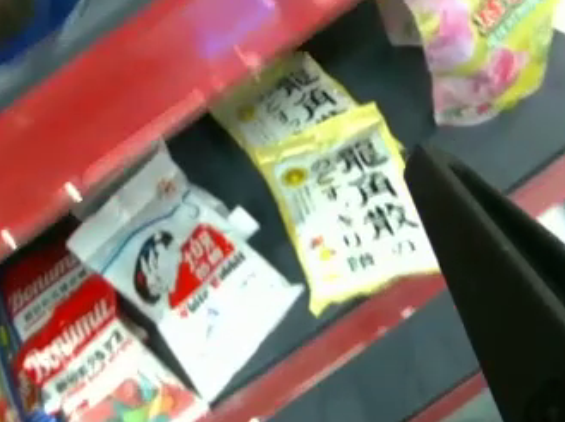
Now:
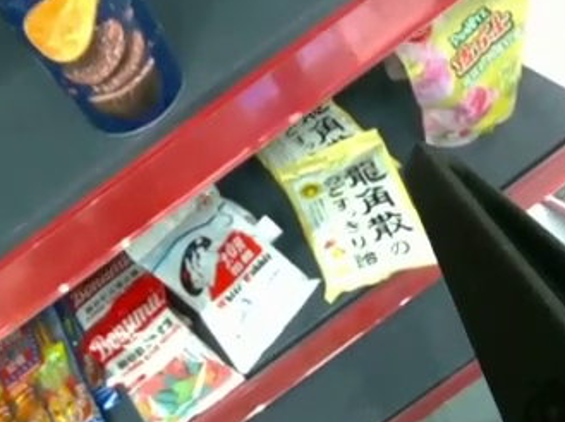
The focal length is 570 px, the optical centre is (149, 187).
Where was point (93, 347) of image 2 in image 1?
[28, 364]
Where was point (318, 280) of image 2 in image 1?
[302, 287]
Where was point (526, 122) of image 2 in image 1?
[556, 97]
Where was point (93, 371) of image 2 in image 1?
[29, 392]
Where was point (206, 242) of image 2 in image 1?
[167, 238]
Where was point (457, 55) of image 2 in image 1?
[481, 7]
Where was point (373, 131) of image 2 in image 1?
[371, 105]
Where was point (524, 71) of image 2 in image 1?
[556, 34]
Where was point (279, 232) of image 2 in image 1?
[255, 227]
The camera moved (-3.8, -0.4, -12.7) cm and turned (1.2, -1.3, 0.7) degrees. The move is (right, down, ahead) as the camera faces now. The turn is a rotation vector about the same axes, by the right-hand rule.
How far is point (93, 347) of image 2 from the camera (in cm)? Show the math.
Same point in image 1: (28, 364)
Lens distortion: small
Without the rotation = (28, 364) rotated by (-1.2, 1.3, -0.7) degrees = (43, 378)
Disparity in x = 43 - 93 = -50 px
Pixels from centre = 43 - 149 = -106 px
Depth = (focal length * move right - pixels from centre * move ahead) / disparity = (570 * (-3.8) - (-106) * (-12.7)) / (-50) = (-2166 - 1346.2) / (-50) = -3512.2 / (-50) = 70.2 cm
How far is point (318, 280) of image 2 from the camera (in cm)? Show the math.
Same point in image 1: (302, 287)
Lens distortion: small
Without the rotation = (302, 287) rotated by (-1.2, 1.3, -0.7) degrees = (318, 298)
Disparity in y = 298 - 280 = 18 px
Pixels from centre = 298 - 187 = 111 px
Depth = (focal length * move down - pixels from centre * move ahead) / disparity = (570 * (-0.4) - 111 * (-12.7)) / 18 = (-228 - (-1409.7)) / 18 = 1181.7 / 18 = 65.7 cm
